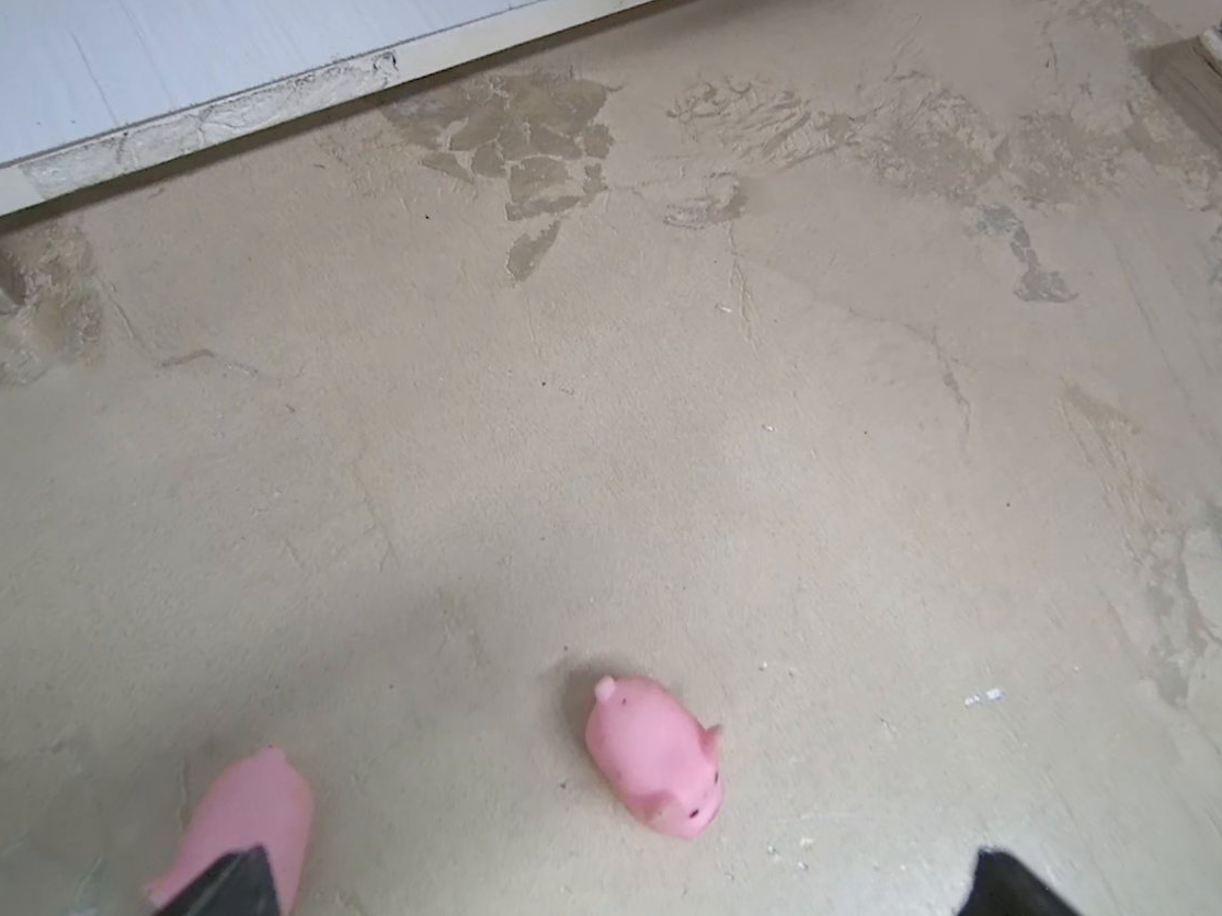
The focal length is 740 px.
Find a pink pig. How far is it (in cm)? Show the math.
Location: (658, 758)
Opposite edges: (592, 709), (720, 803)
Span in pixels = √((720 - 592)² + (803 - 709)²) = 159 px
True span ≈ 4.5 cm
Distance from the camera = focal length · true span / span in pixels = 740 · 4.5 / 159 = 20.9 cm
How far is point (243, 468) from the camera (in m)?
0.25
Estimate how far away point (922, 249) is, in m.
0.35
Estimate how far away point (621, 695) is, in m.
0.22
